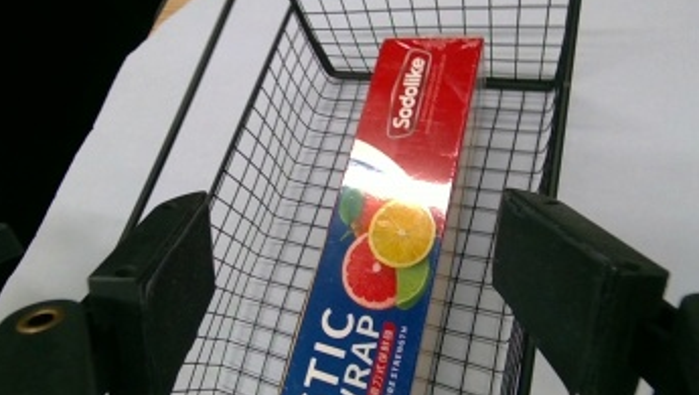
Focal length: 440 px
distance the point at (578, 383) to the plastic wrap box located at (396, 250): 11.8 cm
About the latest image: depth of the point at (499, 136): 25.7 cm
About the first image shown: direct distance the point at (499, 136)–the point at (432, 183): 8.3 cm
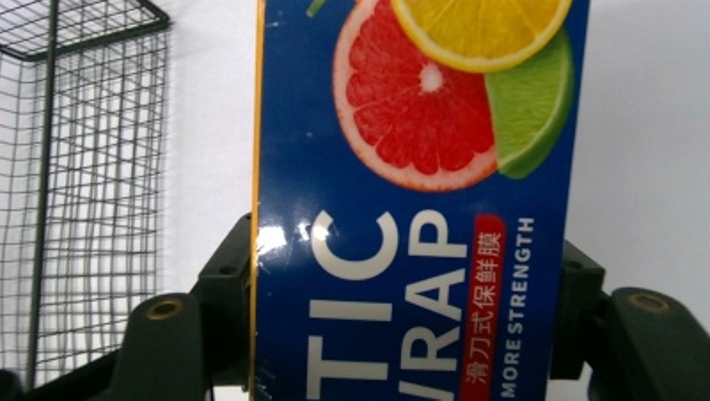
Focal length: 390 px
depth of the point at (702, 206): 17.0 cm
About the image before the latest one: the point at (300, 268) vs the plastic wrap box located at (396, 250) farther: the point at (300, 268)
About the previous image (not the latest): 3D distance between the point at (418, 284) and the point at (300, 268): 9.8 cm
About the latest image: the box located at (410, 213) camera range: 5.6 cm
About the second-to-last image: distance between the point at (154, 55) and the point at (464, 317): 34.0 cm
